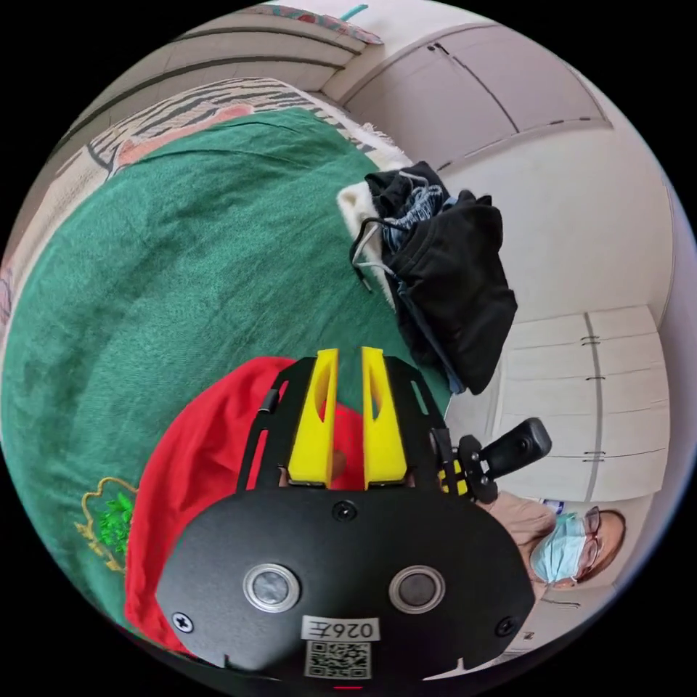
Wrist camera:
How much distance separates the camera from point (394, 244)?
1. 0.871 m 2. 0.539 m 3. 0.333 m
3.
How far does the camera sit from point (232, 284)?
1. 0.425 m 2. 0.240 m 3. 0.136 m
2.
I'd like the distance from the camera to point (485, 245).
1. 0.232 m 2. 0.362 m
2.
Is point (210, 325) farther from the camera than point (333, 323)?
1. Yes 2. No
2.
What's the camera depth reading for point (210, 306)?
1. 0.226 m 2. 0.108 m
1.
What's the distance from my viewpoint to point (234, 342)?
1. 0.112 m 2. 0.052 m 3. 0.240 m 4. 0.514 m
3.
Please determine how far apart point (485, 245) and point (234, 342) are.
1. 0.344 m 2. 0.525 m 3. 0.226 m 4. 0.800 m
2.
